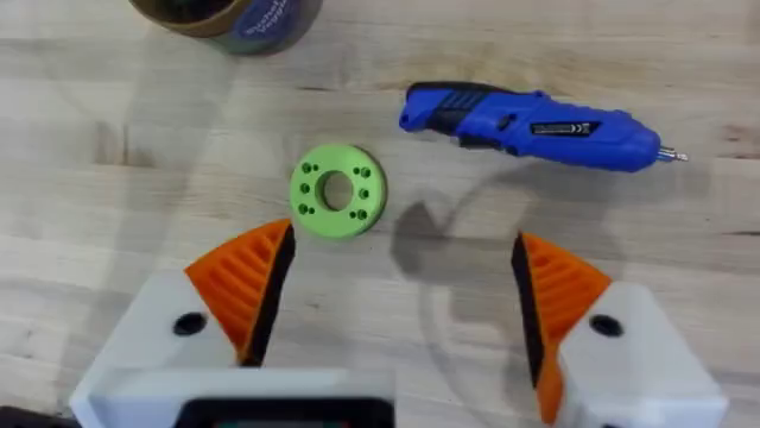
1. How much jaw opening does the blue screwdriver near (520, 124) require? Measure in metres.
0.048
2. Need depth of the blue screwdriver near (520, 124) from the camera. Measure in metres.
0.343
